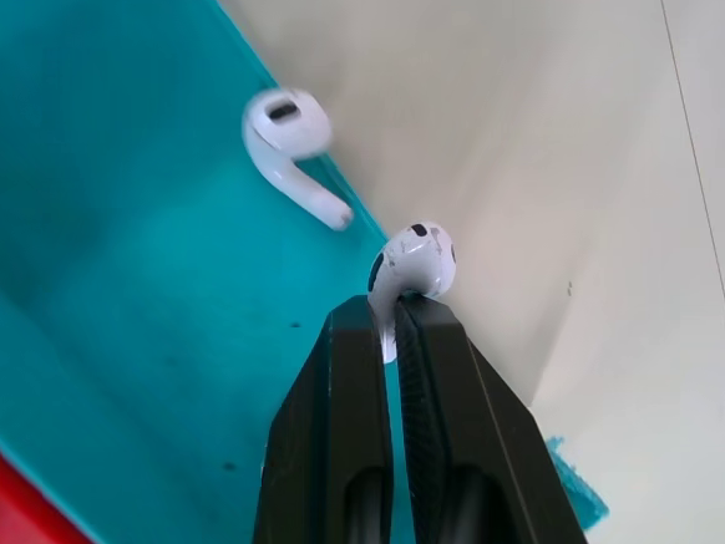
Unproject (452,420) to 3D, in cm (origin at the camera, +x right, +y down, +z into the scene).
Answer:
(1.1, 1.9, 6.2)

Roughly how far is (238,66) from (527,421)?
0.11 m

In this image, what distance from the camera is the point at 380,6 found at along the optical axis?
0.14 meters

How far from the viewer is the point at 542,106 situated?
0.16m

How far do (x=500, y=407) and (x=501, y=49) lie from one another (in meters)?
0.12

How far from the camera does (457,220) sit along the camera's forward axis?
153 mm

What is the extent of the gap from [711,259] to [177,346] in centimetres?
17.9

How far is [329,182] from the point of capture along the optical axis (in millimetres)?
135

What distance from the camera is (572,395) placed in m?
0.16

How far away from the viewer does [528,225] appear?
6.26 inches

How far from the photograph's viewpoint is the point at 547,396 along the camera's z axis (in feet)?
0.53

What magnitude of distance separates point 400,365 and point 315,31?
0.10 m

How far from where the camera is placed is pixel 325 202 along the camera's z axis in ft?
0.40

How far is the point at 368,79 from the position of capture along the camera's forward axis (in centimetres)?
14.3

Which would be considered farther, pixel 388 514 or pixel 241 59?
pixel 241 59

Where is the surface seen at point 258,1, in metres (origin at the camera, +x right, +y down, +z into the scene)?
(-0.028, -0.074, 0.133)

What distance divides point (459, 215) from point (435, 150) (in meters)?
0.02

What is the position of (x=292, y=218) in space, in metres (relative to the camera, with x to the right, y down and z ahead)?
(-0.019, -0.015, 0.133)

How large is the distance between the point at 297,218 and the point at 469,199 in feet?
0.18

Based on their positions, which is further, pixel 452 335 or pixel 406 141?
pixel 406 141
